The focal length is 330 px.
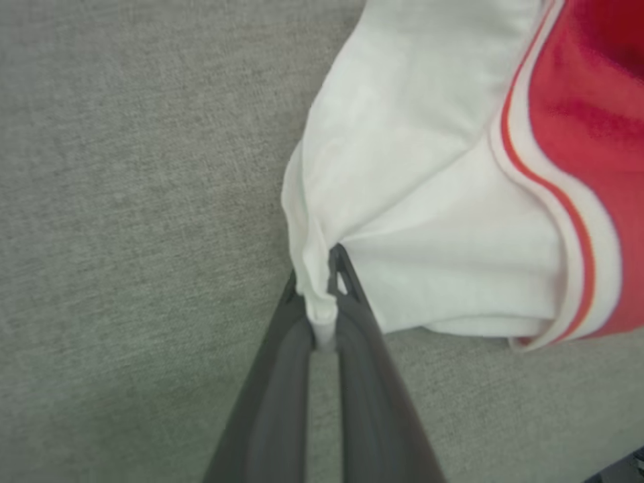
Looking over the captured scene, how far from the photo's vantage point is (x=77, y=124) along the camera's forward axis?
0.10 meters

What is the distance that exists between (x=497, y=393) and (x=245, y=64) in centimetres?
15.0

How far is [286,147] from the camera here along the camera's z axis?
0.11 meters

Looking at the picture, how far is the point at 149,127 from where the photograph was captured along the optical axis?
0.10 metres

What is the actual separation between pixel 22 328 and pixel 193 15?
0.371 ft

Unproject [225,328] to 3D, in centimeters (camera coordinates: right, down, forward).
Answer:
(-3.1, 2.8, 10.5)

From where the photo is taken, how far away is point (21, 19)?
9.4 centimetres

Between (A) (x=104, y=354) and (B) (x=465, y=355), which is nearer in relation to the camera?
(A) (x=104, y=354)

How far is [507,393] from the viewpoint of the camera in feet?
0.42

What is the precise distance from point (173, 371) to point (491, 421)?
4.64 inches

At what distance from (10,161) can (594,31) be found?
21.0cm

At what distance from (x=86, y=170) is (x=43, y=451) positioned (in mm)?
89

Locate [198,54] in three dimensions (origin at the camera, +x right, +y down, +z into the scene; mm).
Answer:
(-40, -61, 103)

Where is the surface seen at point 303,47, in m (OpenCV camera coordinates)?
(-0.006, -0.067, 0.109)

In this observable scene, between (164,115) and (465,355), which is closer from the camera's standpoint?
(164,115)

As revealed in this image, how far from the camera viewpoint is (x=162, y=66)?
10.1 cm

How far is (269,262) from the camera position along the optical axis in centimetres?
10.7

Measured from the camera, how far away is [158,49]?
3.97 inches

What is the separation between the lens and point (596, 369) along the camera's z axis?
13.6 centimetres

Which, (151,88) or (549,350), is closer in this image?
(151,88)
